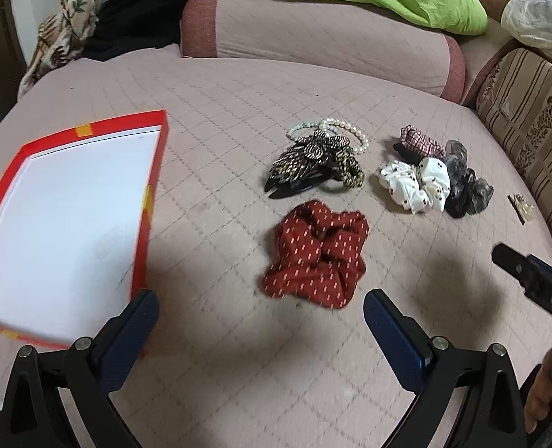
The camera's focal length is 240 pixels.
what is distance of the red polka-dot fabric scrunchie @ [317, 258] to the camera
Around 17.6cm.
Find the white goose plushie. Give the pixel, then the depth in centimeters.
There isn't a white goose plushie in this view.
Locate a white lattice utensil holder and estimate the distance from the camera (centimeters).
I can't answer that: there isn't a white lattice utensil holder in the photo.
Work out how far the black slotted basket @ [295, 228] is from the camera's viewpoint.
This image doesn't seem to have a black slotted basket in it.
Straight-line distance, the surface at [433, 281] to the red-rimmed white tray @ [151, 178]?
About 29.3cm, straight-line.
